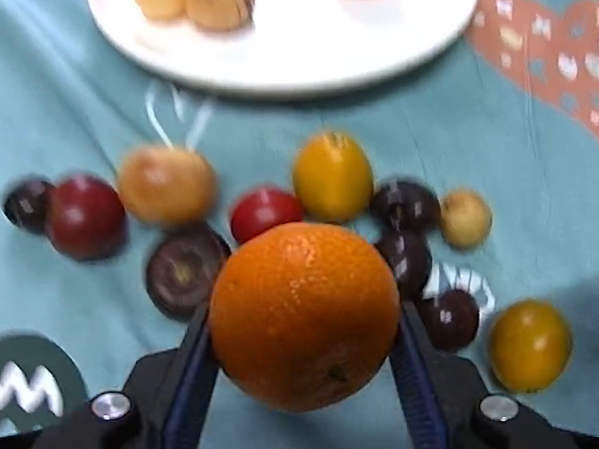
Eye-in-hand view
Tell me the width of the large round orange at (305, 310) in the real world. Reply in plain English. It's about 1.6 inches across.
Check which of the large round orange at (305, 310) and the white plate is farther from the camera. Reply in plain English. The white plate lies farther out.
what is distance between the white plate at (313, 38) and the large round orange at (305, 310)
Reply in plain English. Around 8.7 inches.
